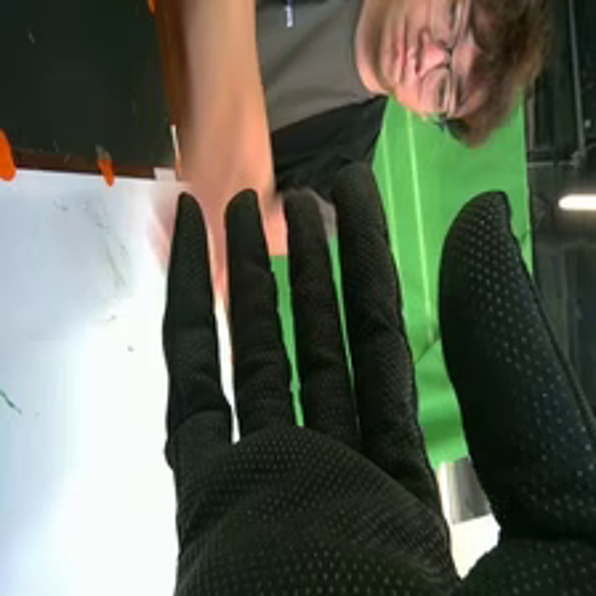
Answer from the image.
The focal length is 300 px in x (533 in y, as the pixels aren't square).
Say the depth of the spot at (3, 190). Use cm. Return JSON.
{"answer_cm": 17.2}
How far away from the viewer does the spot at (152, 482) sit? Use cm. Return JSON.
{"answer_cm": 25.8}
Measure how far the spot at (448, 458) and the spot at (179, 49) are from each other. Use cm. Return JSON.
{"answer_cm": 149.4}
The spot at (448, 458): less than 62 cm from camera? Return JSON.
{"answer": false}
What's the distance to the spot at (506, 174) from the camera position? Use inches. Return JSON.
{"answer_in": 51.2}
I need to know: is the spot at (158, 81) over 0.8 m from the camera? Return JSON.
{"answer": false}
